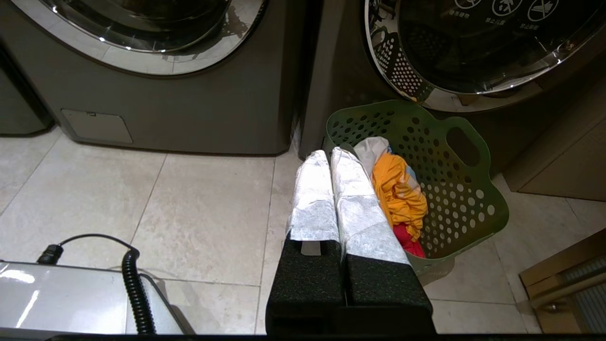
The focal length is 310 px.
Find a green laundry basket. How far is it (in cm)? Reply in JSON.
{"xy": [467, 214], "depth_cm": 69.5}
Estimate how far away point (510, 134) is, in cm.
84.6
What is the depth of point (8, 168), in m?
0.818
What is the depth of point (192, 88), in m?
0.737
